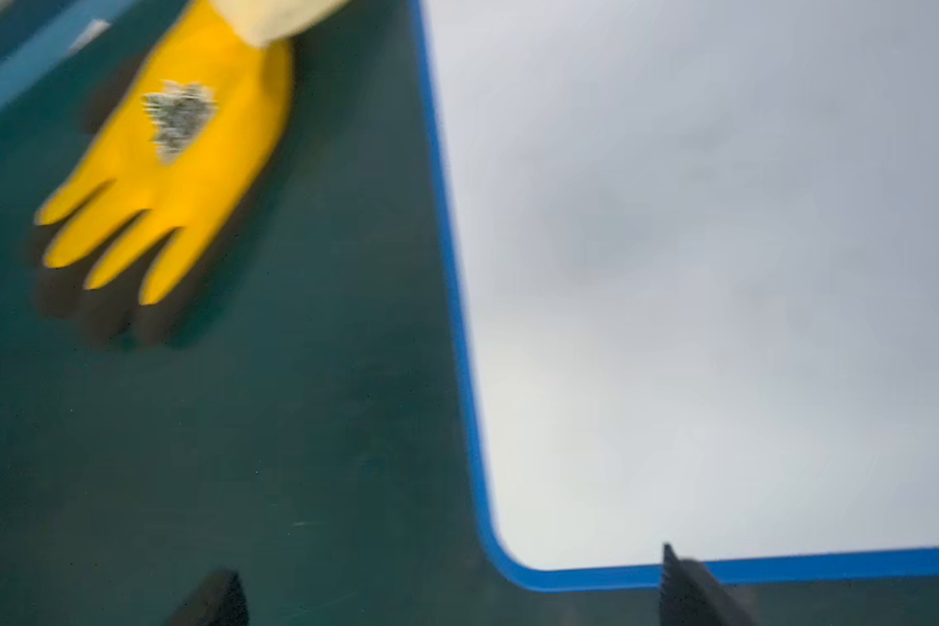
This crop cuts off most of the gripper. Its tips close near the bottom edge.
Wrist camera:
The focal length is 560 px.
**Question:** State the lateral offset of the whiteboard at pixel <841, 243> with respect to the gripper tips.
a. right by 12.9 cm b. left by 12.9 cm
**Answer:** a. right by 12.9 cm

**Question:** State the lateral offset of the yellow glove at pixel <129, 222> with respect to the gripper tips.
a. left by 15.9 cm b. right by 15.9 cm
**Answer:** a. left by 15.9 cm

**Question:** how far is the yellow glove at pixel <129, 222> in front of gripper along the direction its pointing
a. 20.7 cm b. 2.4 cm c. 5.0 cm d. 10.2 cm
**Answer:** a. 20.7 cm

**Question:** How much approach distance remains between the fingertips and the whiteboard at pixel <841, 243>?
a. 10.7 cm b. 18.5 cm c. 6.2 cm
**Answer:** a. 10.7 cm

